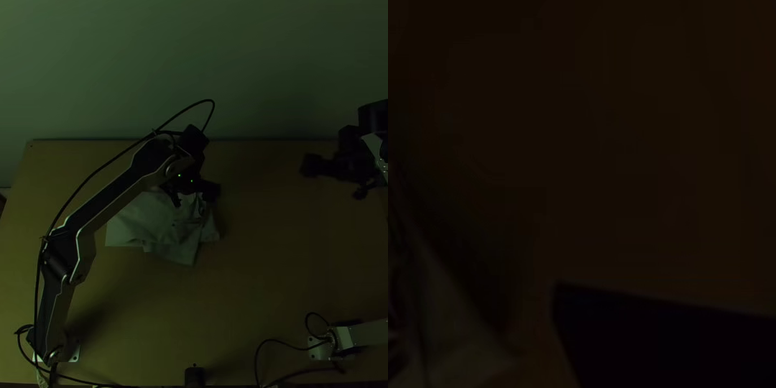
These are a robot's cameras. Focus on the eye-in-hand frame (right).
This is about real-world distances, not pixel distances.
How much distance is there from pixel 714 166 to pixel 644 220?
105 millimetres

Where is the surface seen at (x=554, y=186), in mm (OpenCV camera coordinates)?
(-18, -5, 297)

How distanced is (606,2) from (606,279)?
221 millimetres

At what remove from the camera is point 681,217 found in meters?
0.363

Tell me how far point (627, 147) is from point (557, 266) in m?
0.107

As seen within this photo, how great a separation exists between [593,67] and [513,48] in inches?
2.65

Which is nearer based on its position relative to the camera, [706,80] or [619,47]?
[619,47]

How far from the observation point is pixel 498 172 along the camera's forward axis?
27.6cm

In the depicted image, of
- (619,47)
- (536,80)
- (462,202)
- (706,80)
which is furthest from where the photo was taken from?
(706,80)

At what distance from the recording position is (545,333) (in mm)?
281

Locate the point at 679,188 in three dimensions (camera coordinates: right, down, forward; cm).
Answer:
(8.1, -0.4, 36.6)

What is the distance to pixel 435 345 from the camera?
201 millimetres

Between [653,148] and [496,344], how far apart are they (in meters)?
0.202

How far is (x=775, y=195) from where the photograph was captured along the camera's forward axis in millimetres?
458

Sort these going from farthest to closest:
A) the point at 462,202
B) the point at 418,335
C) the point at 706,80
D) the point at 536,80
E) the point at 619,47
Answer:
the point at 706,80
the point at 619,47
the point at 536,80
the point at 462,202
the point at 418,335

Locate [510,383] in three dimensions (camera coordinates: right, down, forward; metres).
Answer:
(-0.038, 0.119, 0.263)

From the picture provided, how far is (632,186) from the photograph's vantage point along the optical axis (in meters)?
0.336

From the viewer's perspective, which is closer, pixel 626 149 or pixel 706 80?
pixel 626 149

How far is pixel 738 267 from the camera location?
1.327 feet

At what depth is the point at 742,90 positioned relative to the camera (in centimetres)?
44.9

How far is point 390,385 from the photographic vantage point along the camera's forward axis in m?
0.185

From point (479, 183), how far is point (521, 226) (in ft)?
0.124

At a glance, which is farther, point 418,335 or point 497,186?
point 497,186
